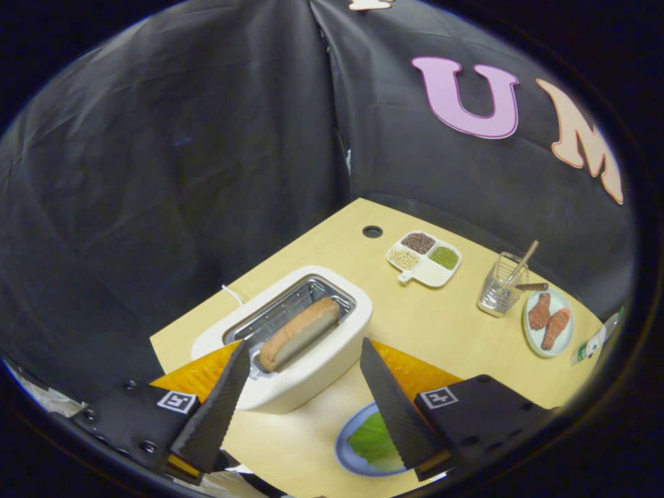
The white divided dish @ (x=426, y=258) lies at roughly 0.48 m from the camera.
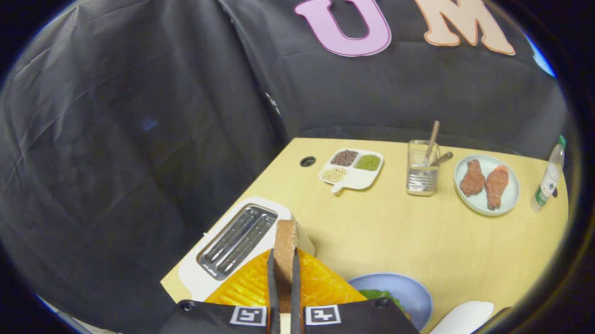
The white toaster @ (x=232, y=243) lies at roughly 0.27 m from the camera.
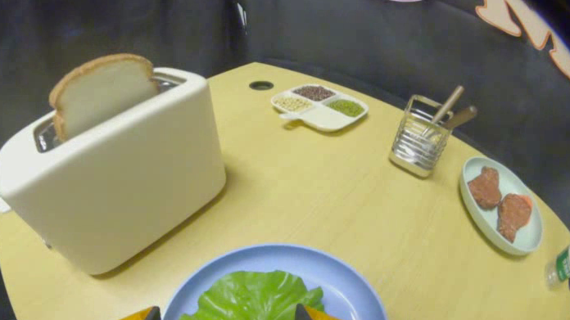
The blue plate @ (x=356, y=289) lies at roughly 0.21 m from the camera.
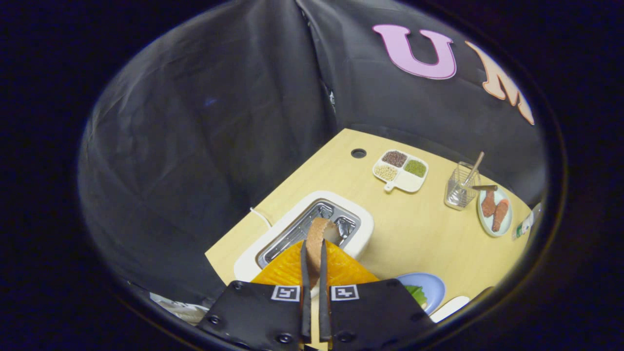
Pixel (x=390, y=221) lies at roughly 0.34 m from the camera.
